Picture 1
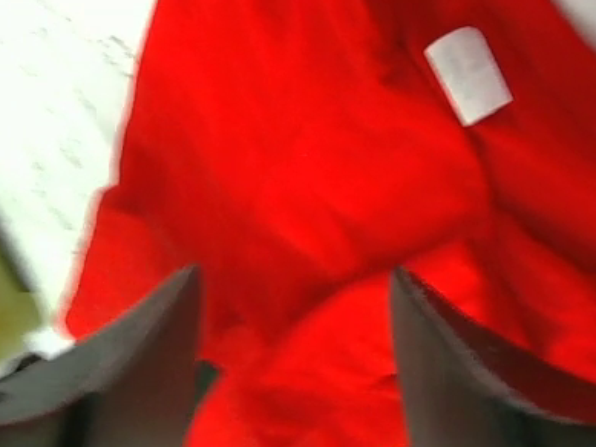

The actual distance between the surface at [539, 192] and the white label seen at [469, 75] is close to 4.1cm.
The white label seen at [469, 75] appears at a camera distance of 16.5cm.
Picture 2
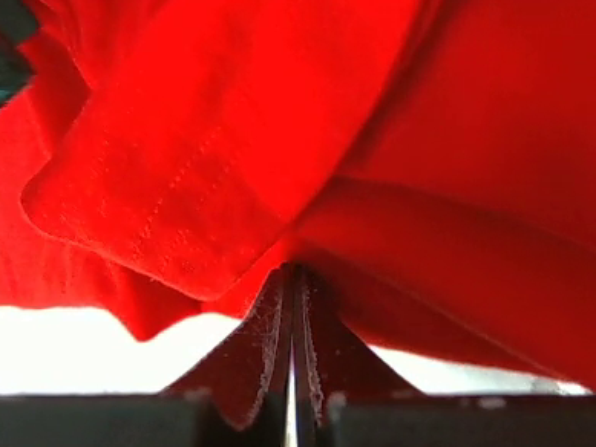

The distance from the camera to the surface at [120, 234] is 12.5cm.
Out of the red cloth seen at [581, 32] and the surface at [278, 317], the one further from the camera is the surface at [278, 317].
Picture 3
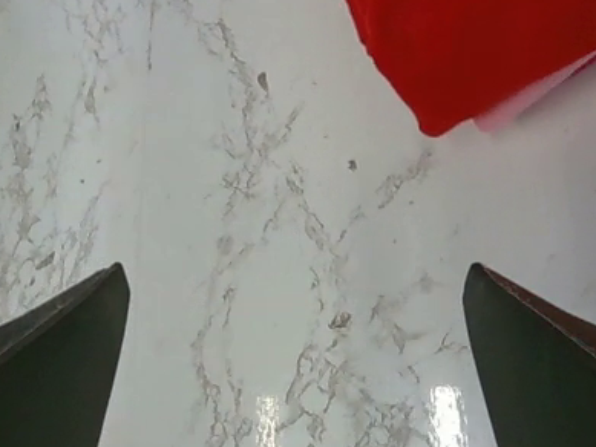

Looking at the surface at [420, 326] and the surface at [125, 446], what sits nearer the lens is the surface at [420, 326].
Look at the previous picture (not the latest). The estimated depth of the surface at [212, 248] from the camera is 12.6cm.
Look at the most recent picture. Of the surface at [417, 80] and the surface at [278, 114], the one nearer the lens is the surface at [417, 80].
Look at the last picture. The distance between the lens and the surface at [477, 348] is 14.4cm.
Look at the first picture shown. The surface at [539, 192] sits 17.4cm from the camera.
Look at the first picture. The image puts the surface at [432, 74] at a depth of 17.5cm.
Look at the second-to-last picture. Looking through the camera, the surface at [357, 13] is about 9.1cm away.
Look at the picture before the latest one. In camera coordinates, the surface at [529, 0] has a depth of 7.9cm.
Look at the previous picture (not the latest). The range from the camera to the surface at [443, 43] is 8.8cm.
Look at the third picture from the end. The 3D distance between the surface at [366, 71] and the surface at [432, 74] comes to 2.1cm.
